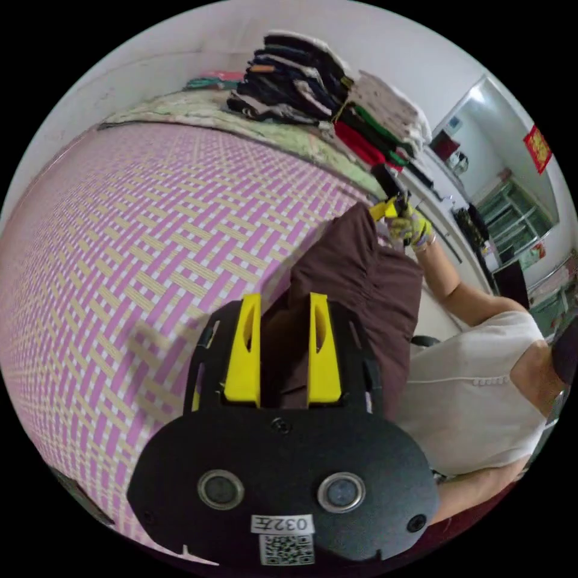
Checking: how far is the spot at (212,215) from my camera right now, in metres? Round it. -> Depth: 0.25 metres.
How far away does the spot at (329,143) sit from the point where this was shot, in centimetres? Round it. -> Depth: 48 centimetres.
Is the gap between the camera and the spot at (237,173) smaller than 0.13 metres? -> Nope.
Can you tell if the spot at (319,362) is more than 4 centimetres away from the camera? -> Yep.
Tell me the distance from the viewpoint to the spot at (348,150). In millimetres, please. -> It's 464 millimetres away.
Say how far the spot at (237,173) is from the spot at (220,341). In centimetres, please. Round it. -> It's about 40 centimetres.
